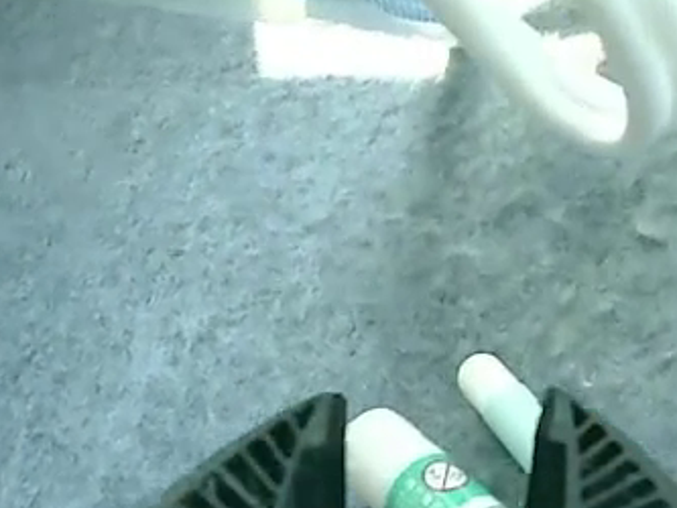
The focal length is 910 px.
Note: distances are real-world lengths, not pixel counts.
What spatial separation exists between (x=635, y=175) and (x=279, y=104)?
15.1 centimetres

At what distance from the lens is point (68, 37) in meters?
0.49

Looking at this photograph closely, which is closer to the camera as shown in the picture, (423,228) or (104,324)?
(423,228)

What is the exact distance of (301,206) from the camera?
0.953 ft

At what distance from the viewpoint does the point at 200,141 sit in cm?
35.1

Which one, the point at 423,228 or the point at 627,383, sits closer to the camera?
the point at 627,383

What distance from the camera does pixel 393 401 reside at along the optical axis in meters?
0.23

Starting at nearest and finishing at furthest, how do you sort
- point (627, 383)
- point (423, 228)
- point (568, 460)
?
point (568, 460) < point (627, 383) < point (423, 228)

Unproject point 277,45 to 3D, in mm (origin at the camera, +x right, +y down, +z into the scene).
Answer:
(-23, -78, 347)

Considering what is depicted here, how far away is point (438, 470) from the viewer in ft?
0.62

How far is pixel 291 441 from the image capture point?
0.397 feet

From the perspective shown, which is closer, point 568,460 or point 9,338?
point 568,460

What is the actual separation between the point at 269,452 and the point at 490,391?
9.4cm

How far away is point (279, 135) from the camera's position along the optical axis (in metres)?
0.32

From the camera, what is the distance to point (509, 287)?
0.22 m

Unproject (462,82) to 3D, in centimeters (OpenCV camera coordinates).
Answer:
(3.7, -5.1, 26.8)

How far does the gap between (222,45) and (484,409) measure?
0.23m

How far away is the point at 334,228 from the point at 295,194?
0.03m

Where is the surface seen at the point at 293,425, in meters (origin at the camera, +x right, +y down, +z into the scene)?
(-0.006, 0.023, 0.122)

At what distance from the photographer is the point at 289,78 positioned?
0.33 metres

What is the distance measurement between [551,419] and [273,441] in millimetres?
37

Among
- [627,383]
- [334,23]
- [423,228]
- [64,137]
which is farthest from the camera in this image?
[64,137]

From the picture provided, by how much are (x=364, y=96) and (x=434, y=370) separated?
10.8 centimetres
